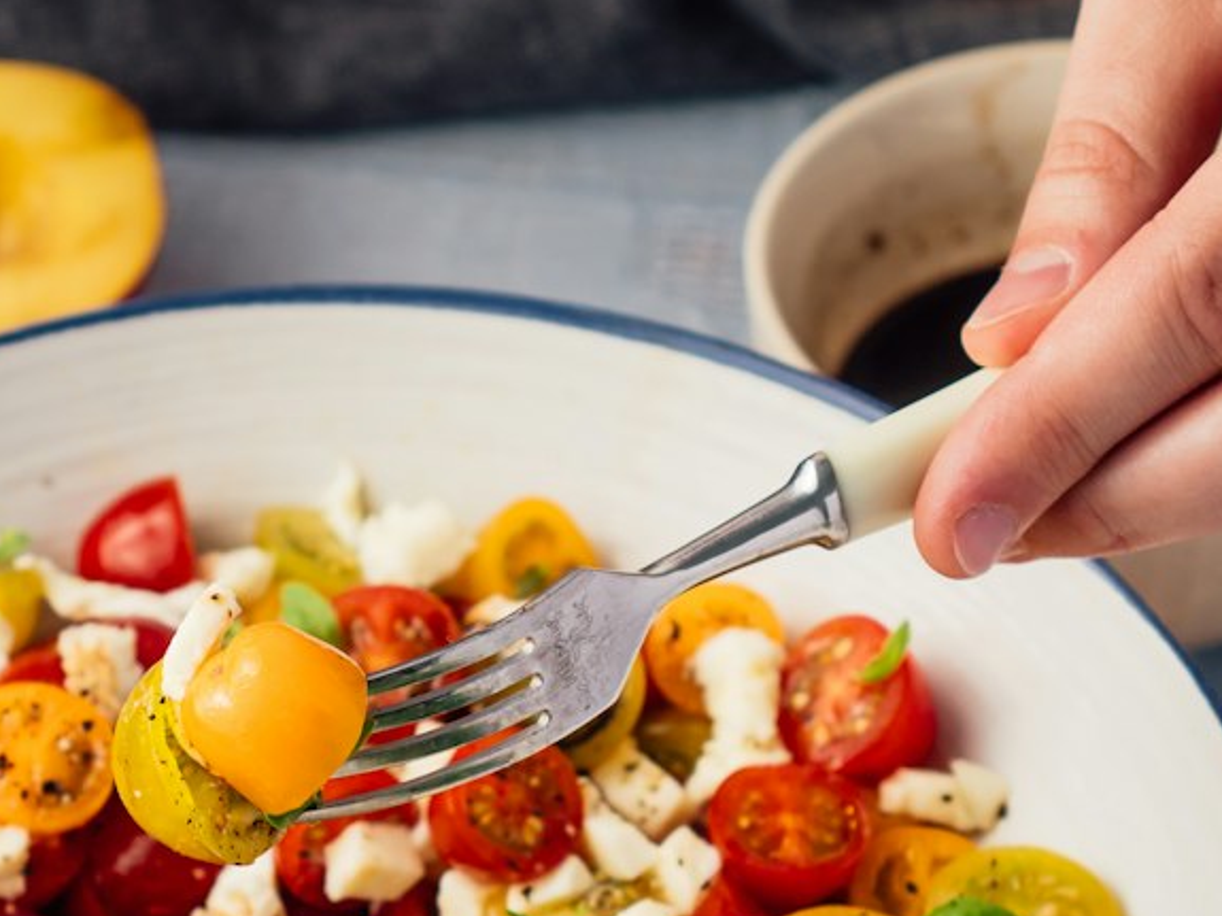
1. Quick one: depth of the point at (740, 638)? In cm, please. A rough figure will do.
64cm.
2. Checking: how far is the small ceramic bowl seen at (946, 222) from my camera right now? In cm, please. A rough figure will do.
About 71cm from the camera.
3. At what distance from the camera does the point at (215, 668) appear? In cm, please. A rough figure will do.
56cm from the camera.
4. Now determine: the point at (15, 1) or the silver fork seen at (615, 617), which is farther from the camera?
The point at (15, 1) is more distant.
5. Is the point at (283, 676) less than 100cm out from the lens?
Yes.
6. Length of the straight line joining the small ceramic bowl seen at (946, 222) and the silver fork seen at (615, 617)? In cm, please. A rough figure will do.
approx 16cm
